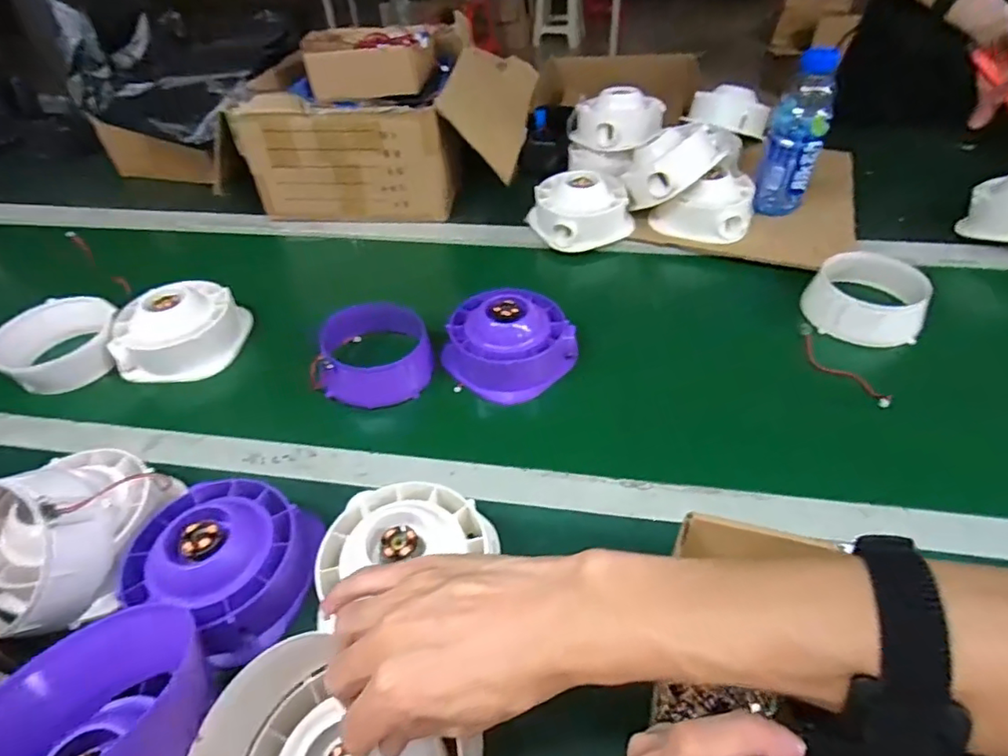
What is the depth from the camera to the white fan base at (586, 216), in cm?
81.1
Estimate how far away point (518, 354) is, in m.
0.596
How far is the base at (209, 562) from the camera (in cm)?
44.8
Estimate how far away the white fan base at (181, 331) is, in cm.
68.0
